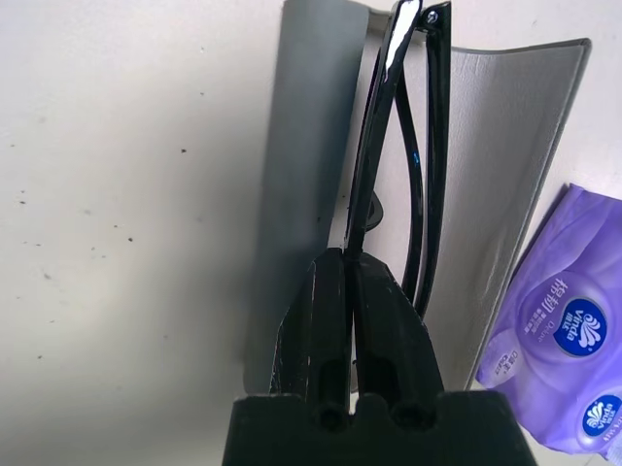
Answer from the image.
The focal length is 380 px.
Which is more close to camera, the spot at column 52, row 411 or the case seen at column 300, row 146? case seen at column 300, row 146
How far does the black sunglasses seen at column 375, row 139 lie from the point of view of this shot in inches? 4.7
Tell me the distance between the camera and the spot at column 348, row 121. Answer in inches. 5.3
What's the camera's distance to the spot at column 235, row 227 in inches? 6.2
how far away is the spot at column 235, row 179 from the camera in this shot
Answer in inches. 5.9
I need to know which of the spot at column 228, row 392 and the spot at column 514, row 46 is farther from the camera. spot at column 228, row 392
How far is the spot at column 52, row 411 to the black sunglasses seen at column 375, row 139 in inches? 6.9
